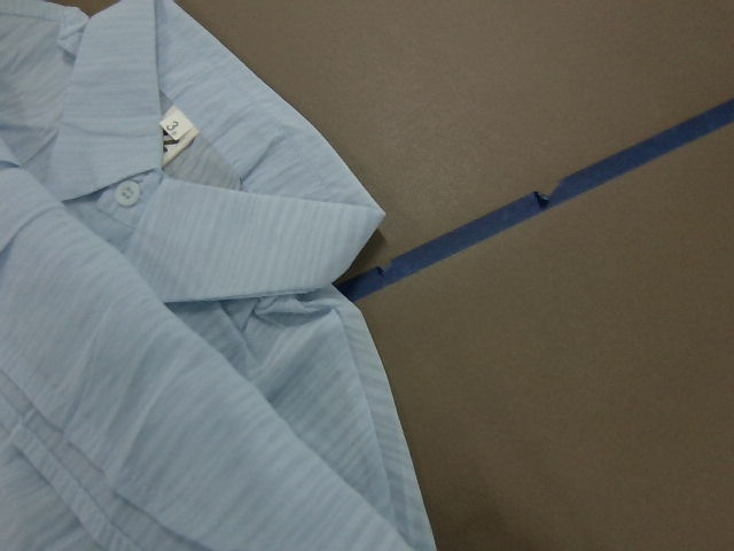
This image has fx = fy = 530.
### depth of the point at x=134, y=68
28.1 cm

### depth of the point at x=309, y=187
23.3 cm

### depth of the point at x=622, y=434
18.3 cm

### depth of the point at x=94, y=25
29.8 cm

